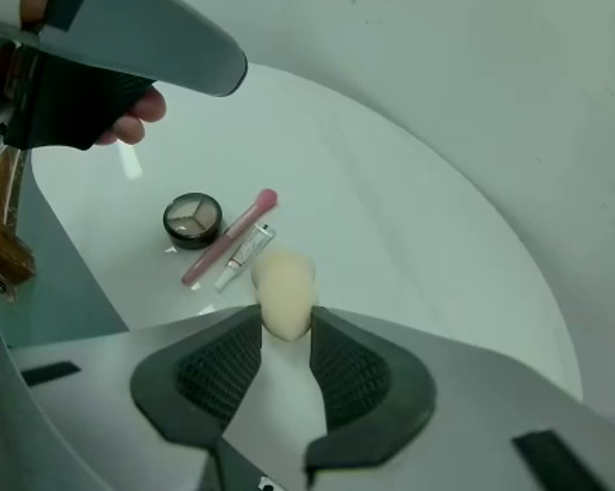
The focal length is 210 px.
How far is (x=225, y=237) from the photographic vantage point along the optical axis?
6.91 inches

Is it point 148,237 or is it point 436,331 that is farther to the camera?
point 436,331

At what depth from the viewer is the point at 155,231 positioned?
0.159 meters

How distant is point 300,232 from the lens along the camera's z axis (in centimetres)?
20.3

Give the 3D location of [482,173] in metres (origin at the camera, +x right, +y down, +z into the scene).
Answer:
(0.364, -0.131, 0.359)

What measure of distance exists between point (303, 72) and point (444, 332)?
2.237ft

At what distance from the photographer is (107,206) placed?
0.148 meters

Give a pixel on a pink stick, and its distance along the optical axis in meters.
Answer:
(228, 239), 0.176 meters

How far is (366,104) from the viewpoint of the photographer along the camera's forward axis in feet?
1.447

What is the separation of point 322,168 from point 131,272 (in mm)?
233

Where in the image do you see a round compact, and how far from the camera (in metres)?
(190, 218), 0.162 metres

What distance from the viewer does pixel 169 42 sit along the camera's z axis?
0.149ft

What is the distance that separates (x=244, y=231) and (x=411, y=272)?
176mm

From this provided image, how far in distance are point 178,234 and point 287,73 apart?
19.34 inches

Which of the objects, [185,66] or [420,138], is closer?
[185,66]

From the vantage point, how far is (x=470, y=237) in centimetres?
27.5

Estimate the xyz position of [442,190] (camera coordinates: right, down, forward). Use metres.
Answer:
(0.219, -0.081, 0.306)

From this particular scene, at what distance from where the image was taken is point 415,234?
0.247 metres

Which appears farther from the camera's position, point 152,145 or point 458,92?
point 458,92

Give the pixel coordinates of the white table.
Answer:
(432, 204)
